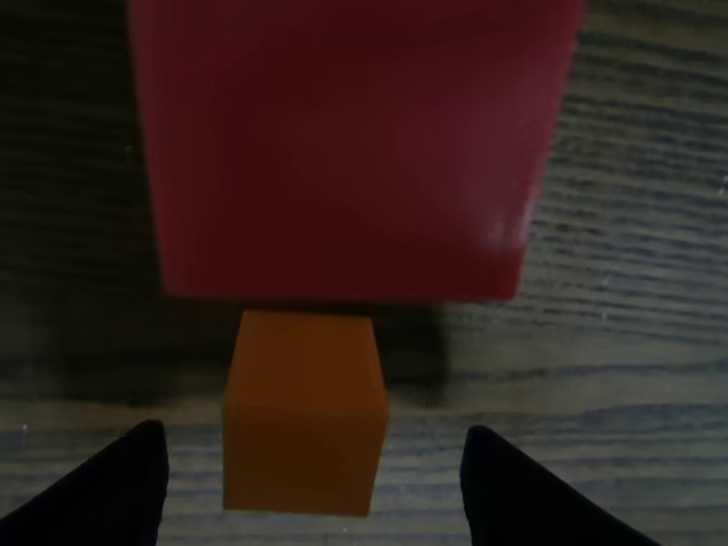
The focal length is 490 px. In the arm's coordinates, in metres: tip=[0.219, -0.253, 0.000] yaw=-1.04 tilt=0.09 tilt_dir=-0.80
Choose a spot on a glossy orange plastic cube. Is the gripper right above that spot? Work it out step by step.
Glossy orange plastic cube: pixel (307, 407)
Spot straight below the gripper: (307, 410)
Gap right in the picture ≈ -0.001 m
Gap up in the picture ≈ 0.025 m
Picture right, in the arm's axes = (cos(yaw), sin(yaw)) = (cos(-1.04), sin(-1.04)) = (0.506, -0.862)
Picture up, in the arm's axes = (-sin(yaw), cos(yaw)) = (0.862, 0.506)
Move = gap right × picture right + gap up × picture up = -0.001 × (0.506, -0.862) + 0.025 × (0.862, 0.506) = (0.021, 0.014) m
New position = tip + move = (0.219, -0.253) + (0.021, 0.014) = (0.240, -0.239) m
Distance to move = √(0.021² + 0.014²) = 0.025 m
Lined up (within 0.02 m)? 0.025 ≥ 0.02, so no
